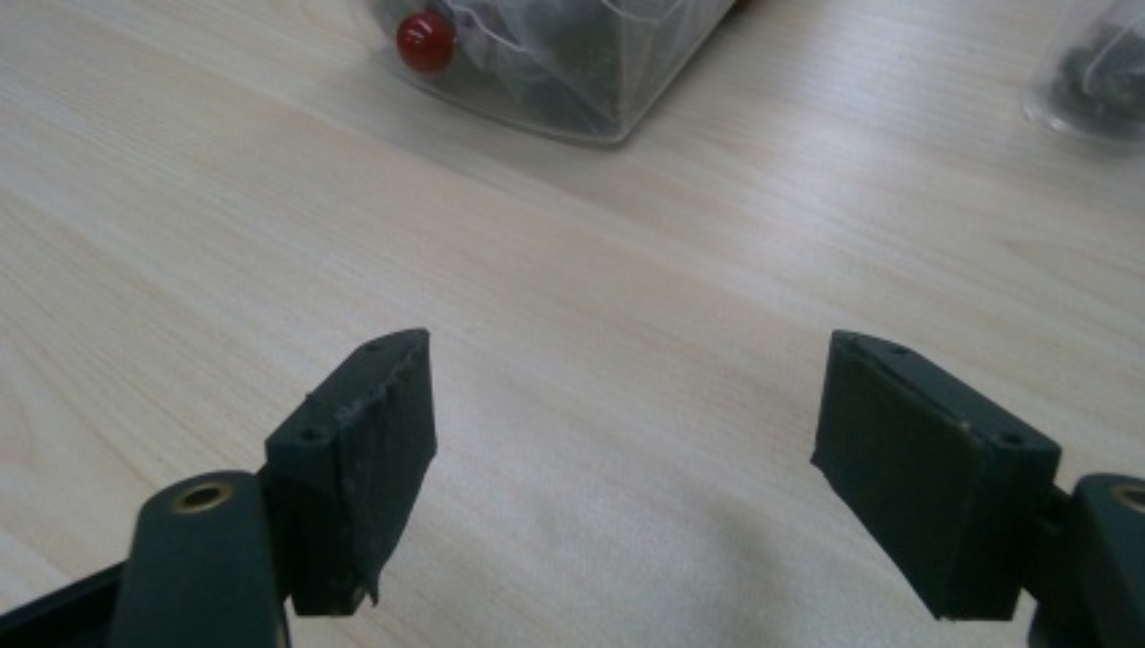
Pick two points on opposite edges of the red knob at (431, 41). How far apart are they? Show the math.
Physical span ~ 1.6 cm
Edges: (398, 41), (452, 41)
Span in the image = 452 - 398 = 54 px
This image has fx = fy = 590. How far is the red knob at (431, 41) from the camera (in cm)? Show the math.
Distance from the camera = focal length * physical span / span in the image = 590 * 1.6 / 54 = 17.5 cm
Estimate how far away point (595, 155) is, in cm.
19.7
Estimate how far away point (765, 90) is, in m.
0.222
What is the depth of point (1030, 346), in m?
0.152
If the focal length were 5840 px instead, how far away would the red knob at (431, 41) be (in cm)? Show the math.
Distance from the camera = focal length * physical span / span in the image = 5840 * 1.6 / 54 = 173.0 cm
